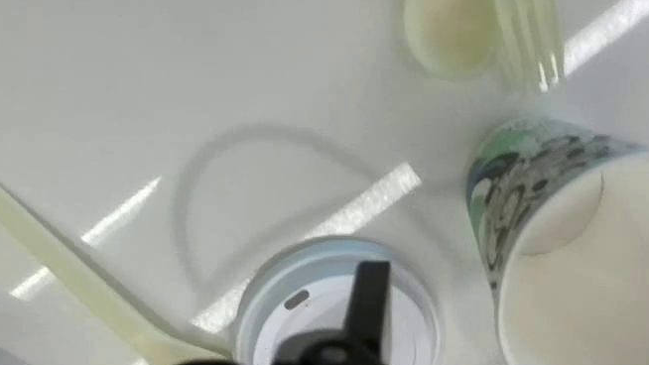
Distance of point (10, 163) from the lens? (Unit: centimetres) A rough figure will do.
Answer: 31
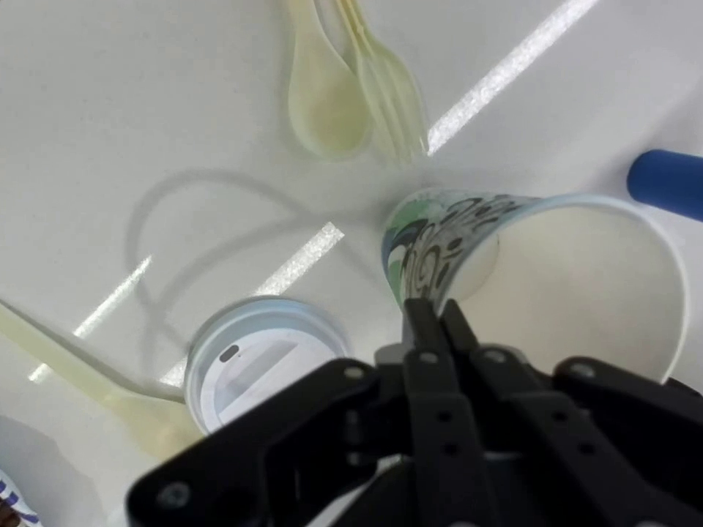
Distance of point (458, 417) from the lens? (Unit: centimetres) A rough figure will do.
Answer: 10
